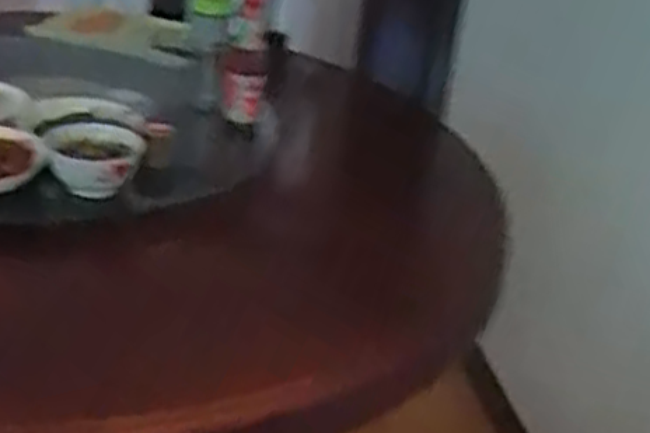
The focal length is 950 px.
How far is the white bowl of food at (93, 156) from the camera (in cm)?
121.7
